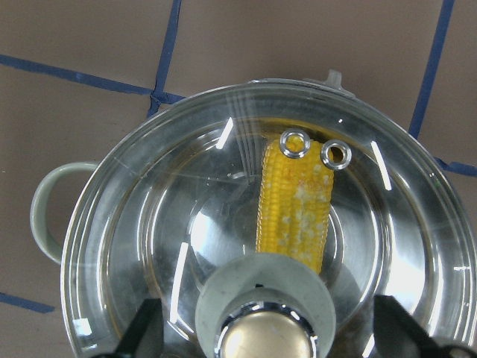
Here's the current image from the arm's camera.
How much should the hand move up or down, in its own frame, to line up with the lid seen at <166, 212> (inches)? Use a full sentence. -> For the arm to point straight at the lid seen at <166, 212>, its up/down shift in the gripper's own frame is 0.7 inches up.
Give the fingertip-relative position of the pot handle seen at <48, 245>, gripper frame. (in inches) Use a full sentence. -> Along the gripper's own axes, the pot handle seen at <48, 245> is offset from the fingertips by 5.2 inches left, 0.3 inches up and 2.4 inches forward.
How far is the corn seen at <297, 186> in front of your fingers, counting only the gripper's forward direction (inches)? Use a full sentence. -> The axial distance from the jaws to the corn seen at <297, 186> is 3.1 inches.
